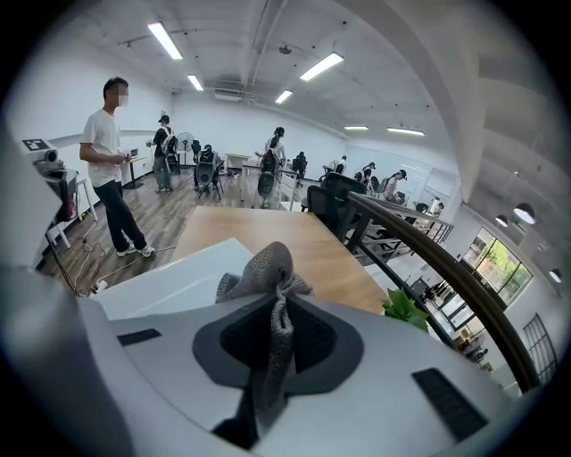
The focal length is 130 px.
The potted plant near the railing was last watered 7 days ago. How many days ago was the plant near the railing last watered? 7 days ago
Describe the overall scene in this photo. A fisheye view shows a large white-walled room with a wooden floor, strip lights on the ceiling and several people standing or working among desks and chairs. A man in a white T-shirt and dark trousers stands on the left, while a light wood tabletop sits in the middle beyond the device in the foreground. On the right, a dark railing overlooks a lower area with large windows.
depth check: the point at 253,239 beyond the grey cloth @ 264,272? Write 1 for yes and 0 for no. 1
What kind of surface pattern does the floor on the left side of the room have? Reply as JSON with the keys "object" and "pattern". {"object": "floor", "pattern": "wood-plank"}
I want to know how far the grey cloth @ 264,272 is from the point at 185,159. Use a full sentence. The direct distance between the grey cloth @ 264,272 and the point at 185,159 works out to 6.25 m.
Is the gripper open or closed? The gripper looks closed, pinching the material in front of it.
